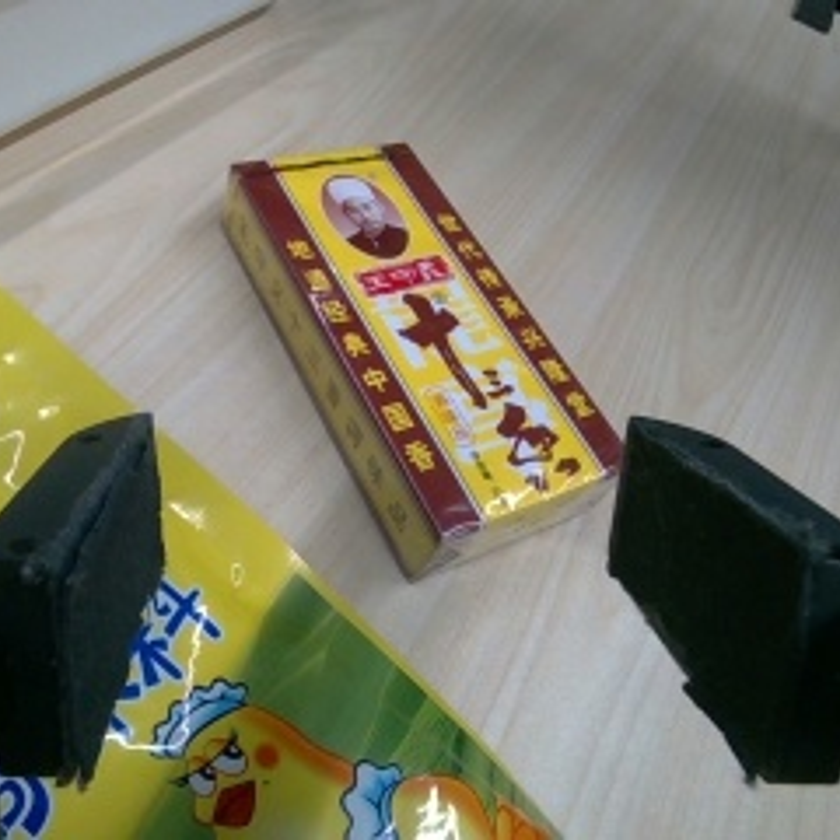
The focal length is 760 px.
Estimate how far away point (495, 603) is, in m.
0.182
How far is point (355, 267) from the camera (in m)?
0.199
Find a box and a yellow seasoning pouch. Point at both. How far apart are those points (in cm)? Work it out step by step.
Box: pixel (474, 435), depth ≈ 17.6 cm
Yellow seasoning pouch: pixel (281, 736), depth ≈ 13.4 cm
Gap across the image ≈ 6.7 cm
Depth gap = 17.6 - 13.4 = 4.2 cm
Straight-line distance = √(gap across the image² + depth gap²) = √(6.7² + 4.2²) = 7.9 cm
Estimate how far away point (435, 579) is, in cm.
18.2
